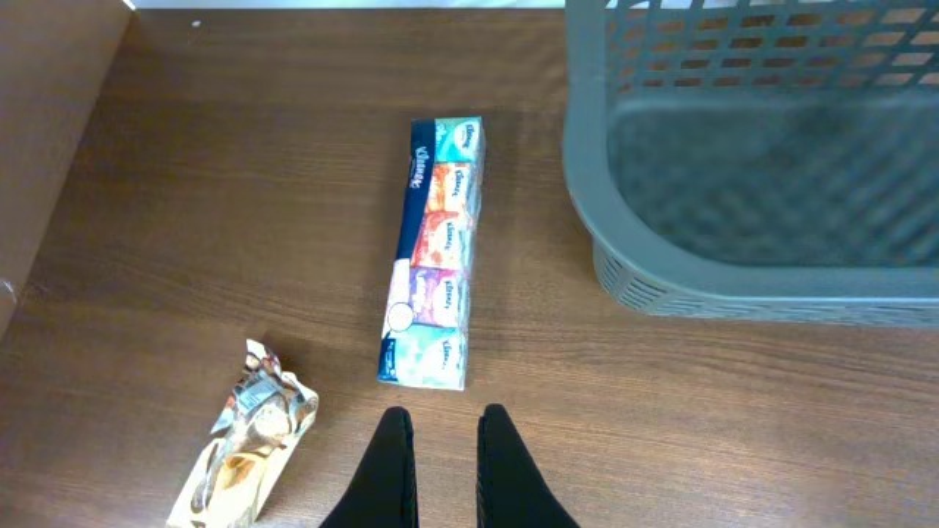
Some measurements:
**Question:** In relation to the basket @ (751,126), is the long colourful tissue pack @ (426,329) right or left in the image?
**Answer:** left

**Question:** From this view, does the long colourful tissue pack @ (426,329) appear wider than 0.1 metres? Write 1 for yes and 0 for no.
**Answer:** 0

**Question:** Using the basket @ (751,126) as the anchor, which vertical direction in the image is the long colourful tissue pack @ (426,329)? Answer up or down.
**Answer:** down

